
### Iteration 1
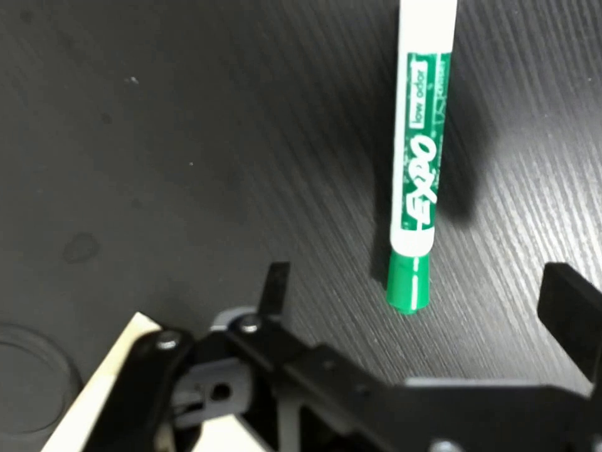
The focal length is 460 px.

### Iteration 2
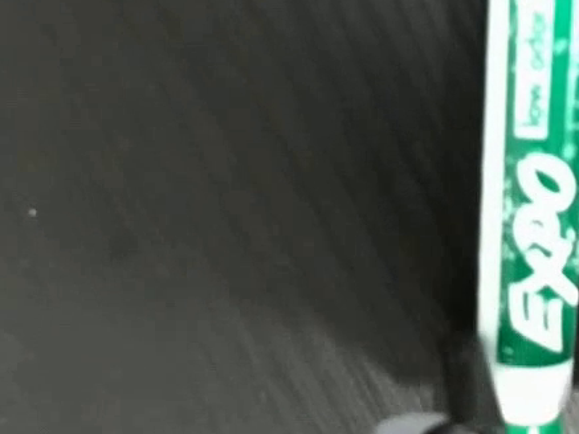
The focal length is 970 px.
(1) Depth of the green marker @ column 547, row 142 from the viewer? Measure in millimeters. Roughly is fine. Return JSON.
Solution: {"value_mm": 146}
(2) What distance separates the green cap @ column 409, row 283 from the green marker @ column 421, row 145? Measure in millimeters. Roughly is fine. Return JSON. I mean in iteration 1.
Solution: {"value_mm": 54}
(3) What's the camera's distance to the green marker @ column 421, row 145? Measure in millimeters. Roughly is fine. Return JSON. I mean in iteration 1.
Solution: {"value_mm": 156}
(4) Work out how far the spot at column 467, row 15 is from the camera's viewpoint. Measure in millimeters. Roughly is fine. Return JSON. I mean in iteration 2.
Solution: {"value_mm": 159}
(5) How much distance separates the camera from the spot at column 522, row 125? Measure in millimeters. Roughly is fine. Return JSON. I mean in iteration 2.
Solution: {"value_mm": 147}
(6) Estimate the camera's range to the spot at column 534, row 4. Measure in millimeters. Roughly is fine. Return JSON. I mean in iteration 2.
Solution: {"value_mm": 143}
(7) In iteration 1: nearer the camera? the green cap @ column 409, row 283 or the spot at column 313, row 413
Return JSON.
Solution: {"value": "spot at column 313, row 413"}
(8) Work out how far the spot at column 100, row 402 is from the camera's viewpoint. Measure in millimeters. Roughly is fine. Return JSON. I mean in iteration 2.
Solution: {"value_mm": 182}
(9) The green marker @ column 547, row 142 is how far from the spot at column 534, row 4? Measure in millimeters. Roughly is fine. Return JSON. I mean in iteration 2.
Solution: {"value_mm": 20}
